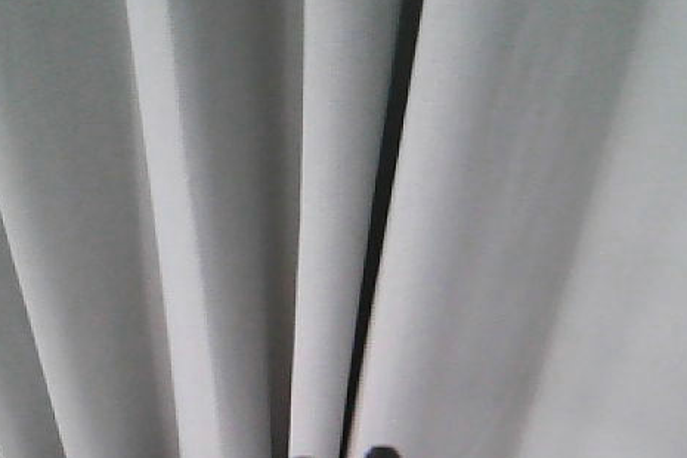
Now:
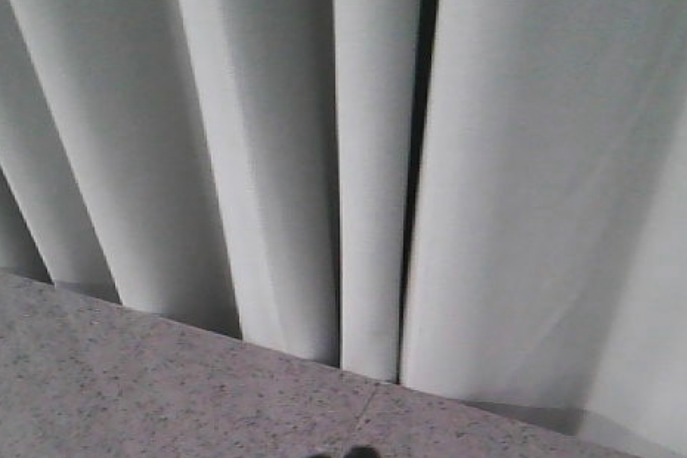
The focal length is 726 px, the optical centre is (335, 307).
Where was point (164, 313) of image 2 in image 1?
out of view
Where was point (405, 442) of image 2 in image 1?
out of view
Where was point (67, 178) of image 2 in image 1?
[39, 410]
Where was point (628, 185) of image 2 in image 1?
[501, 457]
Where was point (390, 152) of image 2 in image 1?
[330, 434]
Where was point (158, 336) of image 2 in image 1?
out of view
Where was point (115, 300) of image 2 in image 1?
out of view
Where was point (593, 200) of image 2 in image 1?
out of view
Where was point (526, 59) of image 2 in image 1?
[429, 393]
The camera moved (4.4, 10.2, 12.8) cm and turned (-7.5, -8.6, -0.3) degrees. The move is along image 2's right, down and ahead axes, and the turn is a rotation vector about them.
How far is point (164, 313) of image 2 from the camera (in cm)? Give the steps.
Match in image 1: out of view, so can't triangulate
Estimated depth: about 58.2 cm
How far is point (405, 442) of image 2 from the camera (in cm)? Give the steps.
Match in image 1: out of view, so can't triangulate
Estimated depth: about 46.6 cm
